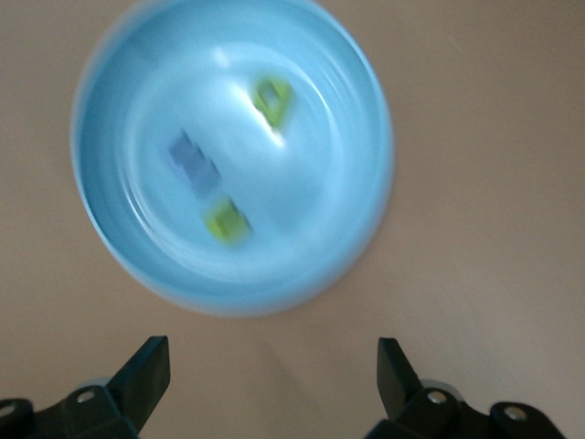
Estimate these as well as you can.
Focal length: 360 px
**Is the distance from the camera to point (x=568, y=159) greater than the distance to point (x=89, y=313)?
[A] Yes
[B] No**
B

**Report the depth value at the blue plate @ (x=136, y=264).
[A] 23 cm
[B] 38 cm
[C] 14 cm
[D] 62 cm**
A

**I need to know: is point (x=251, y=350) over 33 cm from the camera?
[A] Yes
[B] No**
B

